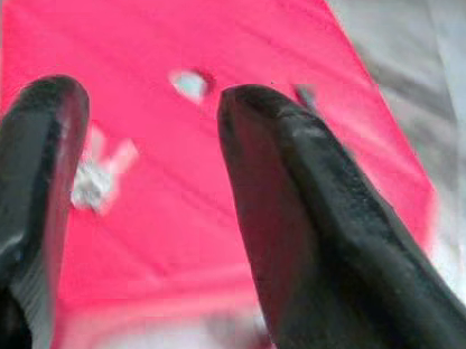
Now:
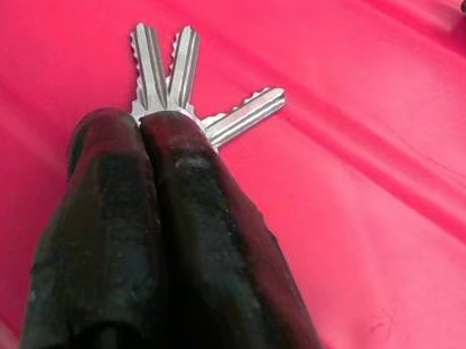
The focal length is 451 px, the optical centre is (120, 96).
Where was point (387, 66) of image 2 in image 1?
[193, 148]
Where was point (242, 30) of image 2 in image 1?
[129, 132]
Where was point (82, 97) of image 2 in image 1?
hidden
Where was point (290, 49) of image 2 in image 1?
[150, 141]
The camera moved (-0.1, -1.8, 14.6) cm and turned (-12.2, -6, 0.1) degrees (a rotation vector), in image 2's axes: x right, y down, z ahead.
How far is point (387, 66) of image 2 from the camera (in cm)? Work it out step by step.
Same point in image 1: (193, 148)
Lens distortion: small
Corrected for the turn = (193, 148) rotated by (12.2, 6, -0.1) degrees = (242, 51)
Disparity in x = 242 − 387 = -145 px
Pixels from centre = 242 − 120 = 122 px
Depth = (focal length × move right − pixels from centre × move ahead) / disparity = (451 × (-0.1) − 122 × 14.6) / (-145) = (-45.1 − 1781.2) / (-145) = -1826.3 / (-145) = 12.6 cm
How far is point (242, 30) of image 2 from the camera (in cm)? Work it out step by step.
Same point in image 1: (129, 132)
Lens distortion: small
Corrected for the turn = (129, 132) rotated by (12.2, 6, -0.1) degrees = (177, 35)
Disparity in x = 177 − 242 = -65 px
Pixels from centre = 177 − 120 = 57 px
Depth = (focal length × move right − pixels from centre × move ahead) / disparity = (451 × (-0.1) − 57 × 14.6) / (-65) = (-45.1 − 832.2) / (-65) = -877.3 / (-65) = 13.5 cm
